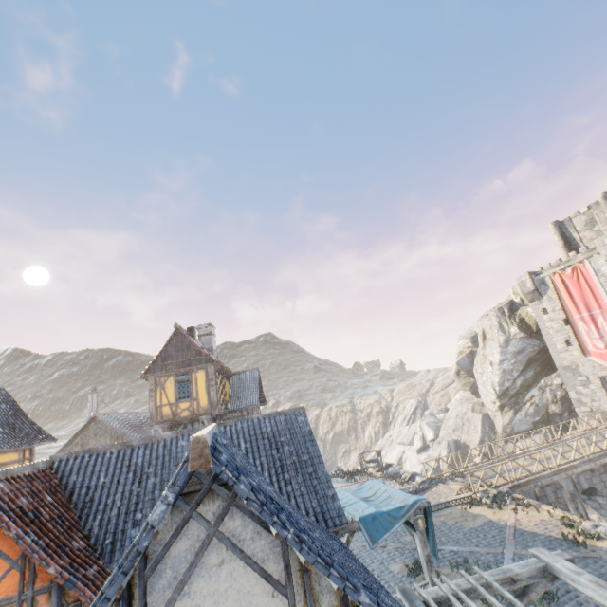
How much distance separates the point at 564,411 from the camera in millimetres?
29953

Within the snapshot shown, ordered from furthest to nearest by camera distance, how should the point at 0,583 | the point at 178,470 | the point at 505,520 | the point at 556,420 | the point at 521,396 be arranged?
the point at 521,396, the point at 556,420, the point at 505,520, the point at 0,583, the point at 178,470

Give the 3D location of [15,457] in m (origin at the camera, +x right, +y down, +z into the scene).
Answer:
(-11.77, 6.30, 12.41)

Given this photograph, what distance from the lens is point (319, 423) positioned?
74500 millimetres

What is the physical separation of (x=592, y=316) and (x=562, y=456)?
14.2 metres

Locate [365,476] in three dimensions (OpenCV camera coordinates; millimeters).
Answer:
(5066, 14115, 24750)

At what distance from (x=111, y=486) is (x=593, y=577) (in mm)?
10639

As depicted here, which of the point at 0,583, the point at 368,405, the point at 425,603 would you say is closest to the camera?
the point at 425,603

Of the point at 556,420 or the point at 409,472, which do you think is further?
the point at 556,420

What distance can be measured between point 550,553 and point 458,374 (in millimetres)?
45666

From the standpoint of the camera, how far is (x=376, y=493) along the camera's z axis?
1099 centimetres

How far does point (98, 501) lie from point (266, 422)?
16.2 feet

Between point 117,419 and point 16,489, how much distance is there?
25114mm

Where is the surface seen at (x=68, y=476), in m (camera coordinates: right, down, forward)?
(-6.56, 4.84, 8.48)

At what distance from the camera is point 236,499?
3.81m

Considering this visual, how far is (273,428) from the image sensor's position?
10312 mm

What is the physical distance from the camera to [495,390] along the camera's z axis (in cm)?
3509

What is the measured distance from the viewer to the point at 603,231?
95.1 ft

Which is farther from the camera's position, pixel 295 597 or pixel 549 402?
pixel 549 402

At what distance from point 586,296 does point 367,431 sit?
48.5m

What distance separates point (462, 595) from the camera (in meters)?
5.11

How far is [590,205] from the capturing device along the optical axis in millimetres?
29781

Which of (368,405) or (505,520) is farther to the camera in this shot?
(368,405)
